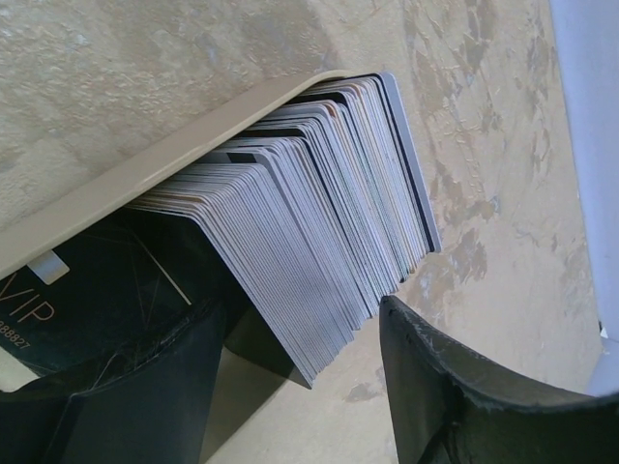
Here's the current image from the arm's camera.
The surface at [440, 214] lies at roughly 29 cm from the camera.
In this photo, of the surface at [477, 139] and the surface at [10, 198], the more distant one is the surface at [477, 139].
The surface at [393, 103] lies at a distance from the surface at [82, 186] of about 11 cm.
